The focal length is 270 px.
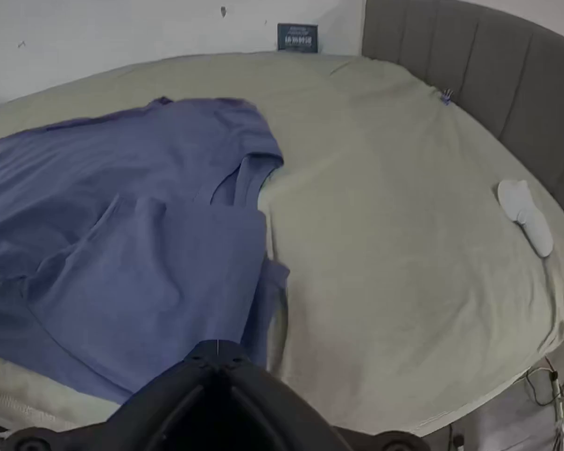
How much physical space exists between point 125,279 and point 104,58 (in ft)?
3.90

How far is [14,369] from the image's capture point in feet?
0.39

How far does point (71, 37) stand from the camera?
69.9 cm

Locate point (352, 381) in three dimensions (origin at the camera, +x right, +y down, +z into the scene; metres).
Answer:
(0.057, 0.113, 0.174)

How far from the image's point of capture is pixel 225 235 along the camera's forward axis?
22.2 cm

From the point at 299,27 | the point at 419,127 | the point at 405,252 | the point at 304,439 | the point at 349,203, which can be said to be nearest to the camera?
the point at 304,439

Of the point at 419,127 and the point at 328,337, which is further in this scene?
the point at 419,127

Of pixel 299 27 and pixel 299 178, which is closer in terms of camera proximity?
pixel 299 178

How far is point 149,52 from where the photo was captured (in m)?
0.87

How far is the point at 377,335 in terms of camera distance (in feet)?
0.65

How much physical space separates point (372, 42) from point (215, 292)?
1.10 meters

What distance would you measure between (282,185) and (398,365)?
8.55 inches

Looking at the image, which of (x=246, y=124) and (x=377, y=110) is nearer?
(x=246, y=124)

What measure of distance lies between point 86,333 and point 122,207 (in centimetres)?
13.3

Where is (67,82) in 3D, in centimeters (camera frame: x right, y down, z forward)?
(-94.5, -68.8, 82.5)

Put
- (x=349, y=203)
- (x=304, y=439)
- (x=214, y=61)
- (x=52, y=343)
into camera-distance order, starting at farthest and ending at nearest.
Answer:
(x=214, y=61)
(x=349, y=203)
(x=52, y=343)
(x=304, y=439)

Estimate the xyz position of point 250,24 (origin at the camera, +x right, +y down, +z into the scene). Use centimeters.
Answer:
(-8.6, -83.5, 90.0)

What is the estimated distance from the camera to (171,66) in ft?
2.42

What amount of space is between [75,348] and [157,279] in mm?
88

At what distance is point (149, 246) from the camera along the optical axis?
7.98 inches

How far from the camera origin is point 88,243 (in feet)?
0.65

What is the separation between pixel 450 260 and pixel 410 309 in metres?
0.08

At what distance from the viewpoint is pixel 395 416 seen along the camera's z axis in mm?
155
